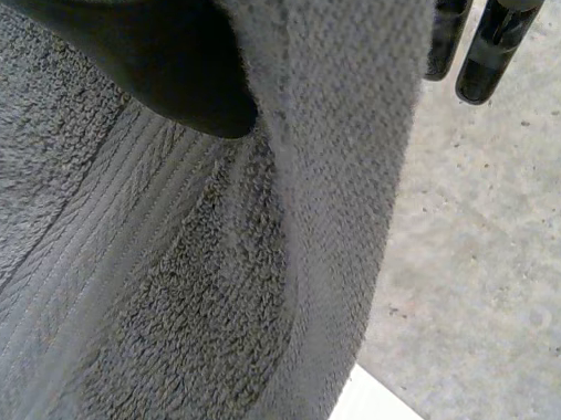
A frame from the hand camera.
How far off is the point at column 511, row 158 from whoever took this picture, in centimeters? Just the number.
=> 60.8
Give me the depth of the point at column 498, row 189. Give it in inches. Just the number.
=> 24.3
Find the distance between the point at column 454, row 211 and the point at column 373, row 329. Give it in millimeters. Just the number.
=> 225
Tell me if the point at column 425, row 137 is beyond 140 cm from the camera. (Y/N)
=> N.
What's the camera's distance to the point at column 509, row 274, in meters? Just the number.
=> 0.616
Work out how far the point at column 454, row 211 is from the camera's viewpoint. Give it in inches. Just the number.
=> 25.2
